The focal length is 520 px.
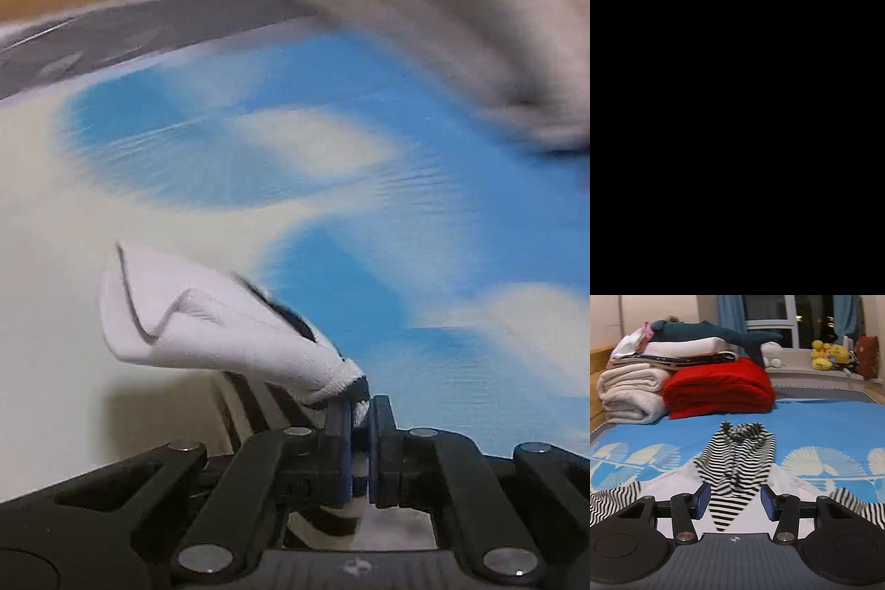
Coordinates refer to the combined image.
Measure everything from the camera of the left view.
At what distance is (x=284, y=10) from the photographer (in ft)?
2.410

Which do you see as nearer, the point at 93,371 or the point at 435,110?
the point at 93,371

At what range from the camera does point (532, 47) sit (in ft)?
1.820

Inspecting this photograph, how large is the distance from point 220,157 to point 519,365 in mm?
318

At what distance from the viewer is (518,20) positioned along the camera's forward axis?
55.2 centimetres

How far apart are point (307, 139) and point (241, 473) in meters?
0.464

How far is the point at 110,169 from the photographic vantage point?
0.426m

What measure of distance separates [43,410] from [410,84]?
23.54 inches

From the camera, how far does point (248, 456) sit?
0.315 feet

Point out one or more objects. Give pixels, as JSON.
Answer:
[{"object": "striped garment", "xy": [208, 317]}]

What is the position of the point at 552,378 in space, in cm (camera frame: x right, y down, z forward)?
(20.1, 6.8, 37.1)

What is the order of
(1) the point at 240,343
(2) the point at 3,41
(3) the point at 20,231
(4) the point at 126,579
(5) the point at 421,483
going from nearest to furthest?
(4) the point at 126,579, (5) the point at 421,483, (1) the point at 240,343, (3) the point at 20,231, (2) the point at 3,41

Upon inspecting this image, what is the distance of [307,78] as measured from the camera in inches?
23.63

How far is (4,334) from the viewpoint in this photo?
1.006 feet

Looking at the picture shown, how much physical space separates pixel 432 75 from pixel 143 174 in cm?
46.5

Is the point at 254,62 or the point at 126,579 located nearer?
the point at 126,579

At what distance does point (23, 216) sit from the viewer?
37.3cm

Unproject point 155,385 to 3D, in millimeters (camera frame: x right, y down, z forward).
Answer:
(-85, 54, 306)
